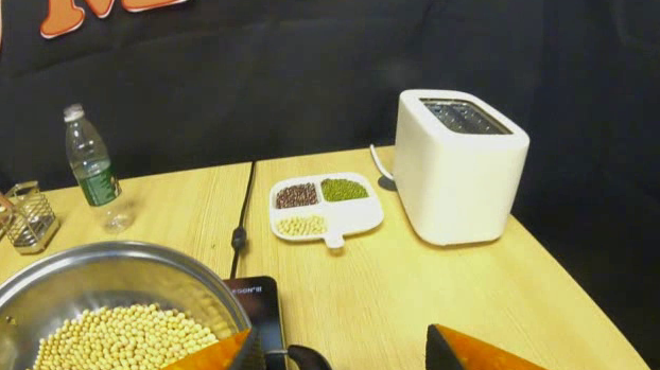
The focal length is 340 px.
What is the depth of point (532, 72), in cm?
72.0
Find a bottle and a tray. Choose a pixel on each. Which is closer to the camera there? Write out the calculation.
Bottle: pixel (91, 170), depth ≈ 40.2 cm
Tray: pixel (325, 207), depth ≈ 47.5 cm
Compare the depths: 40.2 < 47.5
Closer to the camera: bottle
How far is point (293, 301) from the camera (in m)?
0.346
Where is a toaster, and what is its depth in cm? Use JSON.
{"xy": [459, 164], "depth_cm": 34.1}
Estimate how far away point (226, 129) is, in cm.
68.7
